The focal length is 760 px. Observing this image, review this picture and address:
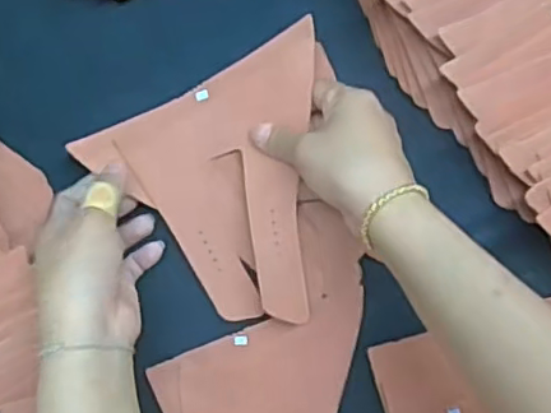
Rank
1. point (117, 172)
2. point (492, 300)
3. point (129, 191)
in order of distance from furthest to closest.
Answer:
point (129, 191) → point (117, 172) → point (492, 300)

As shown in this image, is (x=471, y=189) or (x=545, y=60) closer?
(x=545, y=60)

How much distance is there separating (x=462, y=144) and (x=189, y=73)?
190mm

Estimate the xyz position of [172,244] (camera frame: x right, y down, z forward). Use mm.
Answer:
(-69, 25, 511)

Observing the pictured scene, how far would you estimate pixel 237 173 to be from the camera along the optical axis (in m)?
0.509

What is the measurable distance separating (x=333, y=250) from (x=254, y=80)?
125 mm

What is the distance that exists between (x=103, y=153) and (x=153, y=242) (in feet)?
0.220

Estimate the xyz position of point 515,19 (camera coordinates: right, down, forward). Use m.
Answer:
(0.144, -0.112, 0.462)

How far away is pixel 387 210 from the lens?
16.06 inches

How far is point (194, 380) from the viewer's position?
1.674 feet

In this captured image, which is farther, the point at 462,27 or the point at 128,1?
the point at 128,1

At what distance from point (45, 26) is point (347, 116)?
0.728 feet

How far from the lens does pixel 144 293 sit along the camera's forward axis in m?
0.512

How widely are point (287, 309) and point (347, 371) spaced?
0.064 m

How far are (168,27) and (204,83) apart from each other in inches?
1.84

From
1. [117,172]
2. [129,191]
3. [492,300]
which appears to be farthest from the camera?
[129,191]

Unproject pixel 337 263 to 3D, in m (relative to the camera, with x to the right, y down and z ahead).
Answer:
(0.041, 0.038, 0.515)

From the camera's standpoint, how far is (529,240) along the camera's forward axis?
0.513m

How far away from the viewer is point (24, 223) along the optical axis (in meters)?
0.499

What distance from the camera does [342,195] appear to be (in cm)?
42.5

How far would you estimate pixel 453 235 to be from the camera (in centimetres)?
39.6

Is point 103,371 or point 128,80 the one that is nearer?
point 103,371

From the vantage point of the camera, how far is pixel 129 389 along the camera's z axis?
41.0cm
